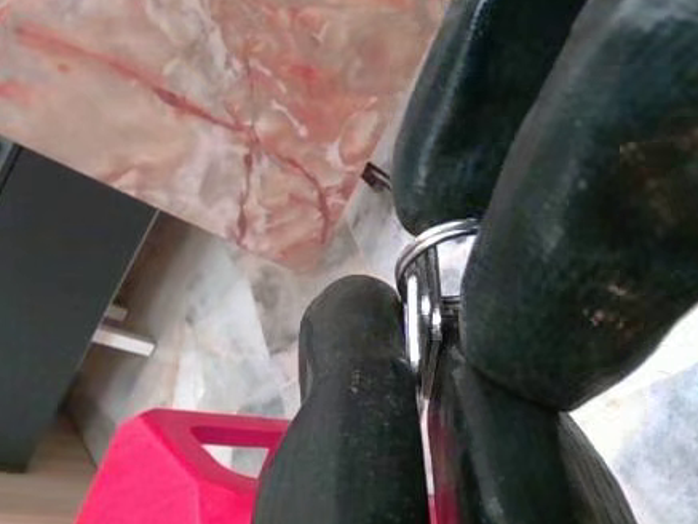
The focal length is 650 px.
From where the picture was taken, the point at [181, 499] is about 0.780 m away.
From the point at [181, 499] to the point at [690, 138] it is 0.806 m.
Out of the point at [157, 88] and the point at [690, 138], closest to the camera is the point at [690, 138].
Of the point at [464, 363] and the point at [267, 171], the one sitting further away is the point at [267, 171].
